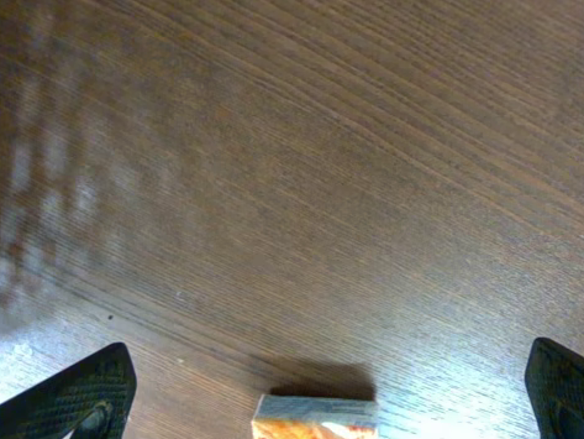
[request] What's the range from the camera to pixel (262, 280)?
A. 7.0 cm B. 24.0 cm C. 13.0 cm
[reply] B
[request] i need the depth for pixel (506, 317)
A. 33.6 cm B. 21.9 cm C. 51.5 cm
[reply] B
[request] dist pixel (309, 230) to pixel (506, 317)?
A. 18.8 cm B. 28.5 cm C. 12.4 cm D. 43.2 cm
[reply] C
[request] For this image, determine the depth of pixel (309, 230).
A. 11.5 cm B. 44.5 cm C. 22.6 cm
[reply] C
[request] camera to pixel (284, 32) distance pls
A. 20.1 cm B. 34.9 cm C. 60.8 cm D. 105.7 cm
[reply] A
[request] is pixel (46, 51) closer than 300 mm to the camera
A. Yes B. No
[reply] A
